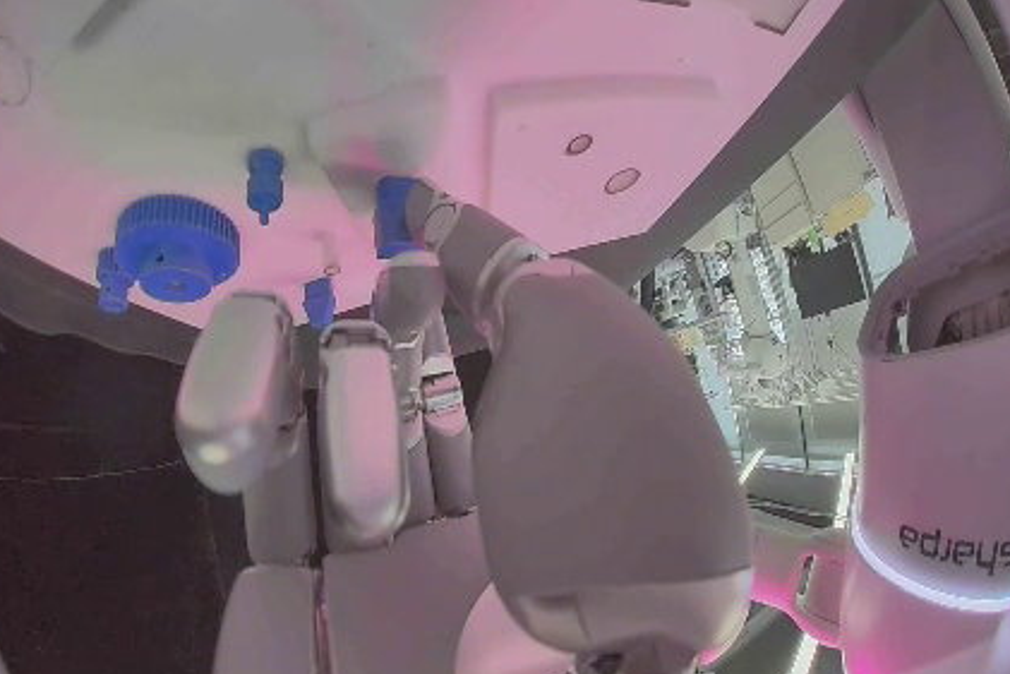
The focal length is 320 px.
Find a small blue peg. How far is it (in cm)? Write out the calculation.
Pixel: (262, 173)
Endpoints: (266, 147), (266, 224)
Apparent size = 224 - 147 = 77 px
True size ~ 2.4 cm
Depth = focal length * true size / apparent size = 320 * 2.4 / 77 = 10.0 cm
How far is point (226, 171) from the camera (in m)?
0.09
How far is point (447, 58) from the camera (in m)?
0.09
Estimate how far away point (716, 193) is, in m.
0.25
